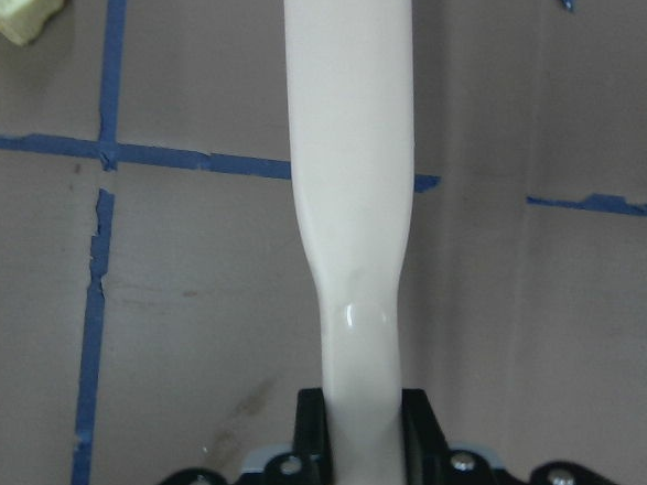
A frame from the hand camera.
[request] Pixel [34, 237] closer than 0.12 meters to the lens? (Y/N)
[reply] N
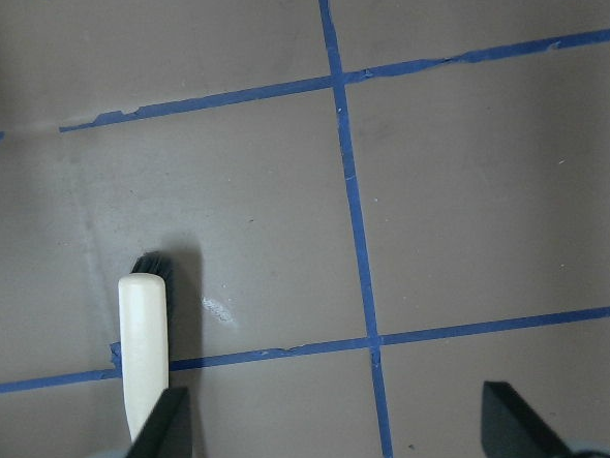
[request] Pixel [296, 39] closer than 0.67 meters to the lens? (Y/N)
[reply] Y
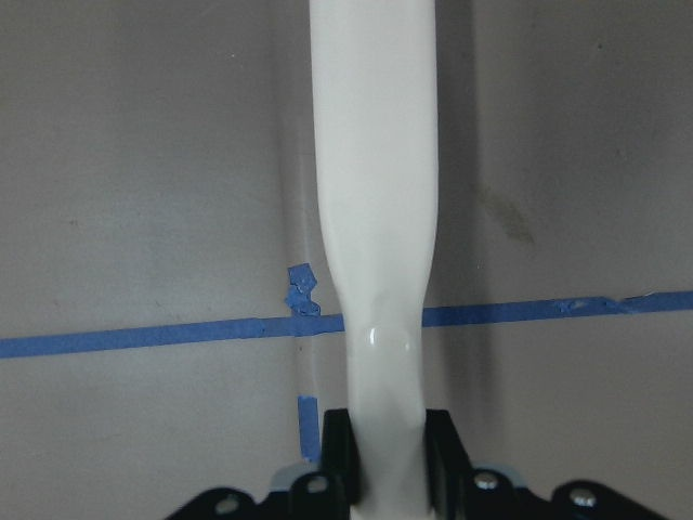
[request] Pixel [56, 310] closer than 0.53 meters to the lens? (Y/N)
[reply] Y
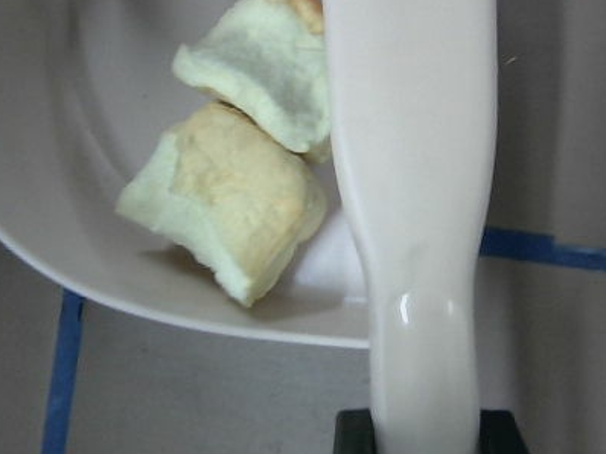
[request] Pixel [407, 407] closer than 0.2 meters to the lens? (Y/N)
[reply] Y
